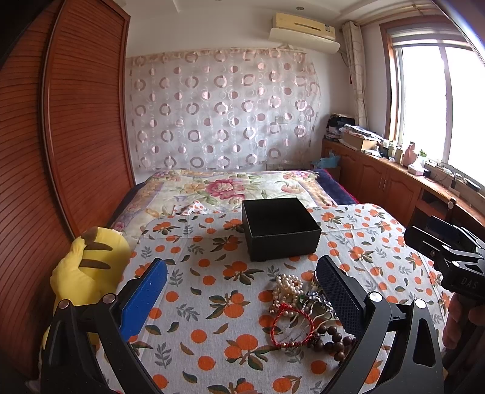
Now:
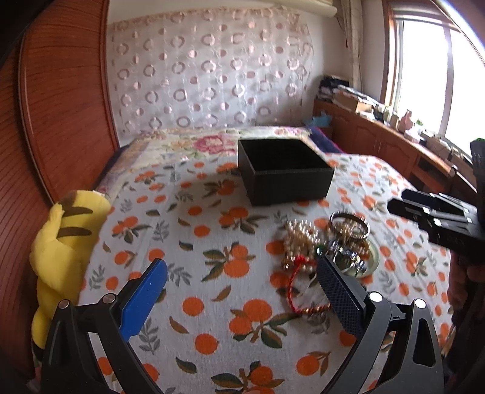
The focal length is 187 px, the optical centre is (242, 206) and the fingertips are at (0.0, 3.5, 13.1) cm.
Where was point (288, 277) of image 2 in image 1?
[273, 319]
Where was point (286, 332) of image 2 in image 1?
[267, 359]
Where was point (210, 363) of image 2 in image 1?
[208, 377]
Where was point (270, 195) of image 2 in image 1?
[266, 253]
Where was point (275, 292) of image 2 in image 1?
[262, 330]
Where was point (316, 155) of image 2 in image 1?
[309, 214]
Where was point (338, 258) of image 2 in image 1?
[316, 305]
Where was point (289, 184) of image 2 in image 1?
[281, 244]
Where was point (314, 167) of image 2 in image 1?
[304, 229]
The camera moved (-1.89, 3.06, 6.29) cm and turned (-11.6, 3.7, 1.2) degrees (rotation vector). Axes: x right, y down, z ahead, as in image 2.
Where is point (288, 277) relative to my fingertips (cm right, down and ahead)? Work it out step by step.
In image 1: (273, 319)
Lens distortion: too large to triangulate
Estimated depth ≈ 18.7 cm
Right of the camera ≈ 5.0 cm
Down from the camera ≈ 7.7 cm
Offset = (right, down, depth) - fingertips = (5.0, 7.7, 18.7) - (0.0, 3.5, 13.1) = (5.0, 4.2, 5.6) cm
If I closed now, would that point be between the fingertips? no
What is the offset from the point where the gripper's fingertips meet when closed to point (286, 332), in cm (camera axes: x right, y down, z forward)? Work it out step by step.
In image 1: (267, 359)
Lens distortion: noticeable, but triangulation still works here
With the camera's turn undone = (267, 359) rotated by (11.6, -3.7, -1.2) degrees = (255, 303)
Disparity in x = 255 - 286 = -31 px
Pixels from centre = 255 - 242 = 13 px
Depth = (focal length · move right - pixels from centre · move ahead) / disparity = (187 · (-1.89) - 13 · 6.29) / (-31) = (-353.43 - 81.77) / (-31) = -435.2 / (-31) = 14.0 cm
Right of the camera ≈ 4.1 cm
Down from the camera ≈ 11.6 cm
Offset = (right, down, depth) - fingertips = (4.1, 11.6, 14.0) - (0.0, 3.5, 13.1) = (4.1, 8.1, 0.9) cm
If I closed now, would that point be between the fingertips? no
